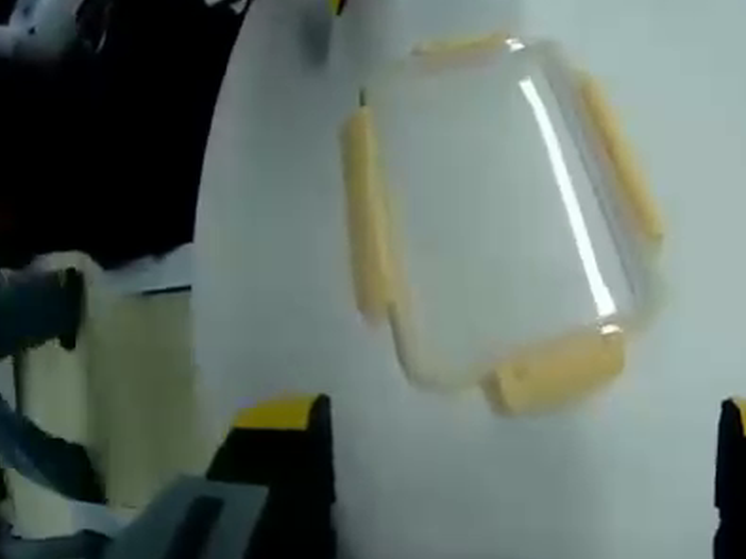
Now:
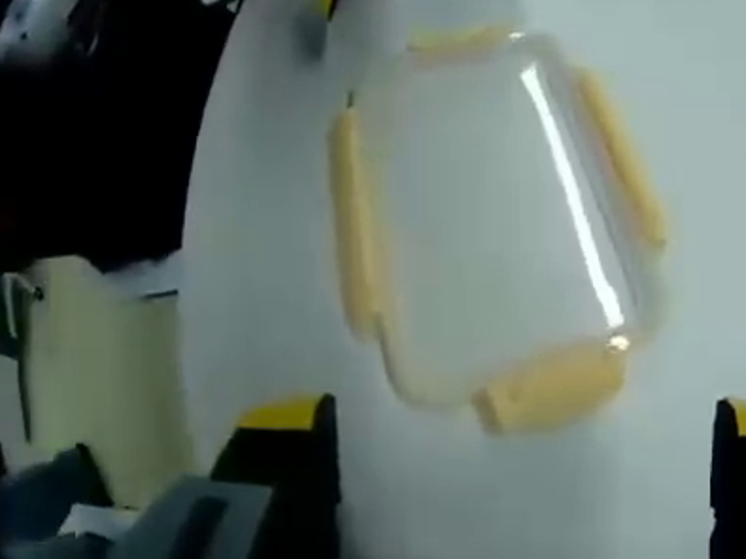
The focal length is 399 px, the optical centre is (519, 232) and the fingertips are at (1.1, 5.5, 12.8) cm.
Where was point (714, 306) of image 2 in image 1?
[708, 299]
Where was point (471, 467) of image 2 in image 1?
[478, 449]
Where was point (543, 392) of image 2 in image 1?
[547, 374]
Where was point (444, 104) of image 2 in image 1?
[450, 107]
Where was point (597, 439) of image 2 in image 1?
[598, 423]
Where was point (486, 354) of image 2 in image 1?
[492, 339]
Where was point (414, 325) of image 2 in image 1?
[424, 313]
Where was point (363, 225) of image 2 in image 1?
[375, 220]
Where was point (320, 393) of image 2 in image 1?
[315, 393]
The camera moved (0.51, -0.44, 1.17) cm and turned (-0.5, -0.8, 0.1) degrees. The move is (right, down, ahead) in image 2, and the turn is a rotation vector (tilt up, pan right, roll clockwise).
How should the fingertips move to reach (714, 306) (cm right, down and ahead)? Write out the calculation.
Same point in image 1: (708, 299)
Lens distortion: too large to triangulate
Depth by eye ≈ 19.7 cm
Right of the camera ≈ 10.7 cm
Down from the camera ≈ 4.0 cm
Offset = (right, down, depth) − fingertips = (10.7, 4.0, 19.7) − (1.1, 5.5, 12.8) = (9.6, -1.5, 6.9) cm
If I closed now, would that point be between the fingertips? no
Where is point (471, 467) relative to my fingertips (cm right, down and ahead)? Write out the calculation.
Same point in image 1: (478, 449)
Lens distortion: too large to triangulate
Depth by eye ≈ 15.8 cm
Right of the camera ≈ -2.2 cm
Down from the camera ≈ 10.7 cm
Offset = (right, down, depth) − fingertips = (-2.2, 10.7, 15.8) − (1.1, 5.5, 12.8) = (-3.3, 5.2, 3.0) cm
If I closed now, would that point be between the fingertips? no
